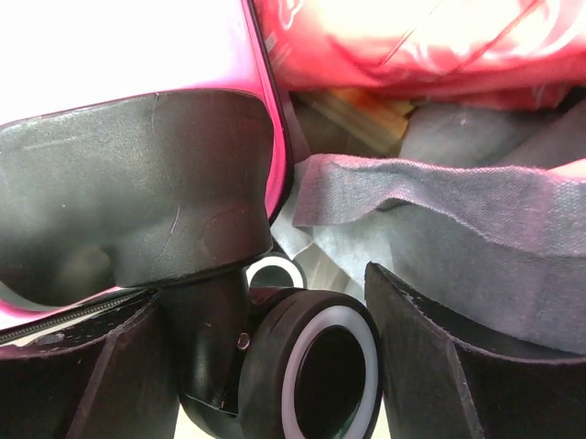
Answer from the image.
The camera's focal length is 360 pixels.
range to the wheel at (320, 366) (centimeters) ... 10.2
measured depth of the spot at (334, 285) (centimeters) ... 31.3
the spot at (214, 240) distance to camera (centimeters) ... 9.8
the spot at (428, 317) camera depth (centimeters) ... 9.1
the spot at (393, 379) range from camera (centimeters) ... 11.6
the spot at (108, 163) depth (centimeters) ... 9.1
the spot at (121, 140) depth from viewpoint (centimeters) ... 9.0
